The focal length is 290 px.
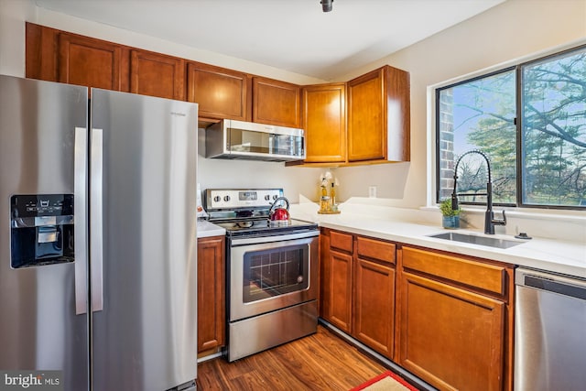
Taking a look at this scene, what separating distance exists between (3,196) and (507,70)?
2.94 metres

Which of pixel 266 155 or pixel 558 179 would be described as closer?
pixel 558 179

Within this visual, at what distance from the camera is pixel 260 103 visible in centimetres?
258

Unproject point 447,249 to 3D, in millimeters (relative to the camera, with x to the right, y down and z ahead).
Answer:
(842, 295, 1566)

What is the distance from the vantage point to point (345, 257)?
2238 millimetres

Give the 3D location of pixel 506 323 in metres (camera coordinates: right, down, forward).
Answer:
(1.00, 0.60, 1.34)

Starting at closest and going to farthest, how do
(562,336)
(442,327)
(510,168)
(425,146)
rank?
(562,336) < (442,327) < (510,168) < (425,146)

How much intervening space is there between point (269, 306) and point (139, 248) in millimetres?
1053

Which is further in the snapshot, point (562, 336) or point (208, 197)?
point (208, 197)

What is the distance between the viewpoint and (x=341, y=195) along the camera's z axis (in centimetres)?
323

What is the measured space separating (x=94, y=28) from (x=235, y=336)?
2.48 m

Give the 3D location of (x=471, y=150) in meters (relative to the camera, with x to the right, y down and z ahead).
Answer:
(1.37, -0.35, 2.21)

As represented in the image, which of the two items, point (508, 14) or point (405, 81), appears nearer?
point (508, 14)

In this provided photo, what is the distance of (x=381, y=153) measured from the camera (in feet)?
7.82

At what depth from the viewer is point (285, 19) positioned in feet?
6.82

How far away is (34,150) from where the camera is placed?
1.29 m

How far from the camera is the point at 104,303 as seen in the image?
1.48m

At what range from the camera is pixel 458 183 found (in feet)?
7.52

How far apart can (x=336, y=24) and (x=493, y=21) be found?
41.7 inches

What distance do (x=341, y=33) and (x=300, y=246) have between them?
1724mm

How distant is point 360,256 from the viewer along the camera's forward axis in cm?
211

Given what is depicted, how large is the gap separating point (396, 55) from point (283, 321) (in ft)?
8.19

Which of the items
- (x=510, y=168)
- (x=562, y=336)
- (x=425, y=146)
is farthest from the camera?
(x=425, y=146)
